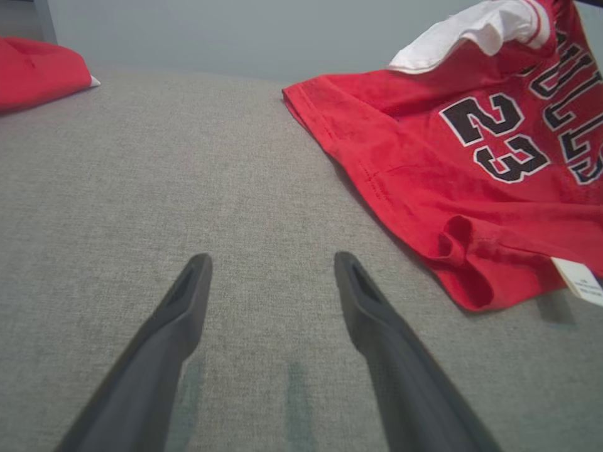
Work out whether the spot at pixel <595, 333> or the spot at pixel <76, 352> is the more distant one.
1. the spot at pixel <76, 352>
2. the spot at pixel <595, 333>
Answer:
2
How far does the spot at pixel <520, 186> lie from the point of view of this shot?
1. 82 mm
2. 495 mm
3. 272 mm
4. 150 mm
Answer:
3
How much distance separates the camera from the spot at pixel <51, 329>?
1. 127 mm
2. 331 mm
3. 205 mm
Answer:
1
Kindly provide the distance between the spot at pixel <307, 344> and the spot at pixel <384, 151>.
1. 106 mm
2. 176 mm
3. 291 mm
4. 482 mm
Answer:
2
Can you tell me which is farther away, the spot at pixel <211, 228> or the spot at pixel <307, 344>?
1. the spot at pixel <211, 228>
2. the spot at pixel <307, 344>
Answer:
1
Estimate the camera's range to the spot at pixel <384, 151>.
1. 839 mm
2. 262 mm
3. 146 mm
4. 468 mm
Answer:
2
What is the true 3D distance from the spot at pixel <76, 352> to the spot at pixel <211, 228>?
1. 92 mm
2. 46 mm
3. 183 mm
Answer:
1
